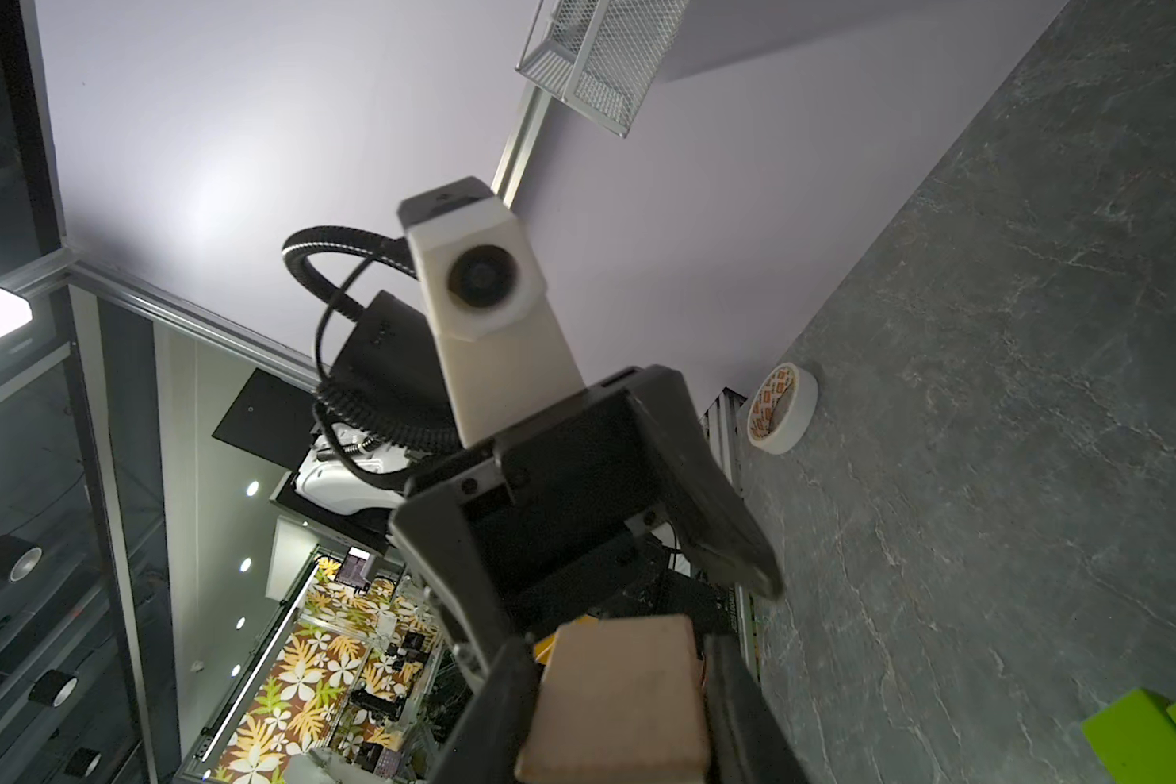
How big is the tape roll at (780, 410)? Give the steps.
Real span ≈ 9.1 cm
Edge pixels: (760, 449), (802, 367)
Span in the image = √((802 − 760)² + (449 − 367)²) = 92 px
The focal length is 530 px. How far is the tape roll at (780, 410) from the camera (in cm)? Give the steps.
Depth = focal length × real span ÷ span in the image = 530 × 9.1 ÷ 92 = 52.4 cm
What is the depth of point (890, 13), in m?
0.497
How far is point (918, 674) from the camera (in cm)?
32.2
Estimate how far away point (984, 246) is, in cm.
41.2
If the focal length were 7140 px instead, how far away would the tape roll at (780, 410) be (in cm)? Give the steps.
Depth = focal length × real span ÷ span in the image = 7140 × 9.1 ÷ 92 = 706.2 cm
